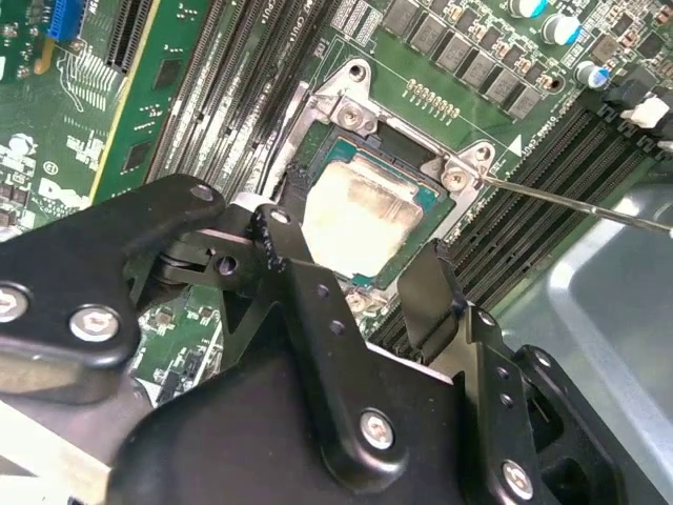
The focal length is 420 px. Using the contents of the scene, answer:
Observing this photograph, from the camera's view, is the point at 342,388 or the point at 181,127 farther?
the point at 181,127

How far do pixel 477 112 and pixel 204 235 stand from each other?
0.349 feet

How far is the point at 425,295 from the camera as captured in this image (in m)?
0.136

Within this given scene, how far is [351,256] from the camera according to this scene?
0.172 meters

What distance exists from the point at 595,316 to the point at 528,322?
3.0 centimetres

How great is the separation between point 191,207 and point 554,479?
100 millimetres

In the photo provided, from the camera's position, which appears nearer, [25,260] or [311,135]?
[25,260]

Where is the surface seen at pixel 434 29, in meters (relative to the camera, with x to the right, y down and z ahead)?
(0.032, -0.070, 0.131)

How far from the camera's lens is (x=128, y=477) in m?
0.049

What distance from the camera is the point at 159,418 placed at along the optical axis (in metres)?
0.056

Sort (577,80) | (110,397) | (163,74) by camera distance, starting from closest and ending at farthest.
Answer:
(110,397) → (163,74) → (577,80)

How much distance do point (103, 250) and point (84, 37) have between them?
0.101 metres

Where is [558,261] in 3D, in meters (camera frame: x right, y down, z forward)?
(0.099, 0.005, 0.183)

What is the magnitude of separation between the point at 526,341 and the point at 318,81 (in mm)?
140

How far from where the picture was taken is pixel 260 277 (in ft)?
0.341

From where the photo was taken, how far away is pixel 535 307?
18.7 cm

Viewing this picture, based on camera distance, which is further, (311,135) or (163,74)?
(311,135)

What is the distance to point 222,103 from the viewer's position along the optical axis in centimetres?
14.4

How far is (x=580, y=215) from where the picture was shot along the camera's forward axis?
0.556ft

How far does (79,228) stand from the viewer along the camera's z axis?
0.073 metres

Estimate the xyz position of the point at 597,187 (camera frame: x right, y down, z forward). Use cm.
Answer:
(10.4, -2.5, 16.3)

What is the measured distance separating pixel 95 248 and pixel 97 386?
0.025 metres

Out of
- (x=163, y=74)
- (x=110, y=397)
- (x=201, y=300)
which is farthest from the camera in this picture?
(x=201, y=300)
